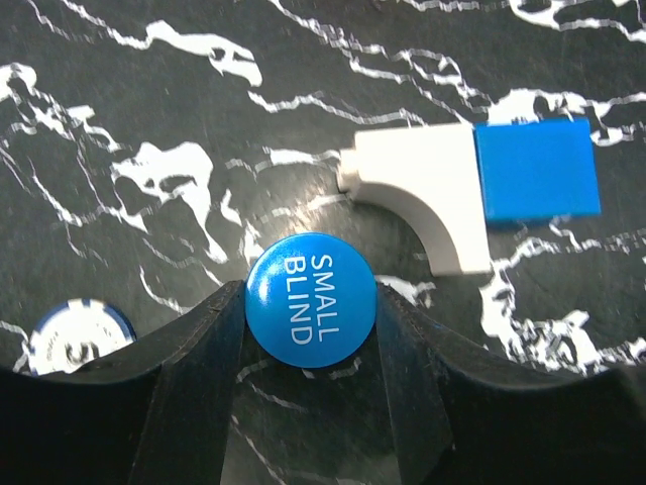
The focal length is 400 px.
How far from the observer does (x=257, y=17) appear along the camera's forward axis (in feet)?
0.54

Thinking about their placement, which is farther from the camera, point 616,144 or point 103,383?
point 616,144

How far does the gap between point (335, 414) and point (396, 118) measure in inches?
4.69

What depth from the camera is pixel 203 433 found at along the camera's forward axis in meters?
0.10

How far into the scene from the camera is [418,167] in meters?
0.13

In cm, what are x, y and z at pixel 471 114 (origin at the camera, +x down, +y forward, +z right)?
(-5.4, 16.2, 6.4)

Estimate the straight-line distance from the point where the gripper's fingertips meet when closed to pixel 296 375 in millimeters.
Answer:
32

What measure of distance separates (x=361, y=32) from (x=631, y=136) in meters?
0.12

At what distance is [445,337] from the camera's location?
0.09 metres

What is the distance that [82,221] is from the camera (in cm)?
15.6

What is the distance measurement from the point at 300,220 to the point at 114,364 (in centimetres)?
9.4

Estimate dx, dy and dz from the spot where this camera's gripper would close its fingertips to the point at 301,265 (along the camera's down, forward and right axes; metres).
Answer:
(-0.011, -0.005, -0.003)

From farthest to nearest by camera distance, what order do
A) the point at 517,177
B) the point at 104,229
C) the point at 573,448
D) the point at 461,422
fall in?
the point at 104,229 > the point at 517,177 > the point at 461,422 > the point at 573,448

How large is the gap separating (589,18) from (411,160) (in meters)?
0.12

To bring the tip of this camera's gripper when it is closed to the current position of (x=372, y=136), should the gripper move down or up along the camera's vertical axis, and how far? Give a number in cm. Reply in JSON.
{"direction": "up", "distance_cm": 5.3}

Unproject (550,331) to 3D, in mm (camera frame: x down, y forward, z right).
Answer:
(34, 154, 92)

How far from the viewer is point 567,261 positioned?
157 millimetres

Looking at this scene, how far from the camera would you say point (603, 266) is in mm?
157

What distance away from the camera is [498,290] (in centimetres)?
15.5

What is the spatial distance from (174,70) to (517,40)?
14.4 cm

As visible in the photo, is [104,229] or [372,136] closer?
[372,136]

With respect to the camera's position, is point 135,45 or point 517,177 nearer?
point 517,177

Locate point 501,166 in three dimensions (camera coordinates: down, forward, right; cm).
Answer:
(-2.6, 12.7, 6.0)

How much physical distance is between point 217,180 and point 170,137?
0.03 m

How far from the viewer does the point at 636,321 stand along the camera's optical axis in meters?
0.15

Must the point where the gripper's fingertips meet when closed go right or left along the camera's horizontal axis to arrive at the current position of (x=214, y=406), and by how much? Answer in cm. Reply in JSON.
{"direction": "left", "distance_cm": 2.5}

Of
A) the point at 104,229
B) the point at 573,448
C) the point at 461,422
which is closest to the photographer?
the point at 573,448
